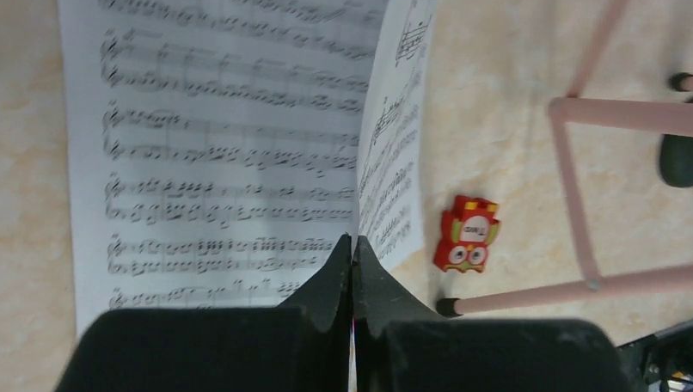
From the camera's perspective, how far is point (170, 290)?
0.273 metres

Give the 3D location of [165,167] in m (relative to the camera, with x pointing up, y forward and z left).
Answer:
(0.019, 0.249, 0.121)

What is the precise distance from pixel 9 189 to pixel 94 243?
5.5 cm

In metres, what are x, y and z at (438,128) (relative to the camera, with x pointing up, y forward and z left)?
(0.057, 0.313, -0.078)

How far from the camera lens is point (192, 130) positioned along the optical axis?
248 millimetres

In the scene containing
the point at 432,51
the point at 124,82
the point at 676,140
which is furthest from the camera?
the point at 676,140

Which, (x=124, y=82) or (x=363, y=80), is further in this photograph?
(x=363, y=80)

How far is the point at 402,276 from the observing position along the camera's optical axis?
1.126ft

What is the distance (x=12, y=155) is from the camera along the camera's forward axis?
0.220m

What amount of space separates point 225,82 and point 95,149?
3.55 inches

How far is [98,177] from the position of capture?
237 millimetres

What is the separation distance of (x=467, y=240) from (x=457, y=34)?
17.5cm

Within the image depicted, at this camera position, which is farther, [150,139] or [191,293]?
[191,293]

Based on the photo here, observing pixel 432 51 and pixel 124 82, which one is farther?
pixel 432 51

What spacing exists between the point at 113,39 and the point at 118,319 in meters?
0.242

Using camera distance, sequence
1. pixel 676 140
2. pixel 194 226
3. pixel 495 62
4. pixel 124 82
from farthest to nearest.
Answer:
1. pixel 676 140
2. pixel 495 62
3. pixel 194 226
4. pixel 124 82

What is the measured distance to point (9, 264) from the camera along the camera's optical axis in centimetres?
23.5

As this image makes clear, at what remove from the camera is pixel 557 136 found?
11.31 inches

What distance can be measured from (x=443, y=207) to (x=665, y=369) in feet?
1.710

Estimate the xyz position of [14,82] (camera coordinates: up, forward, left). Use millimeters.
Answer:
(64, 210, 187)

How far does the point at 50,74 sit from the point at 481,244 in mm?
341

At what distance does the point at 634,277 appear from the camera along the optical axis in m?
0.219

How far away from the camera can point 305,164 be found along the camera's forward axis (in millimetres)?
281
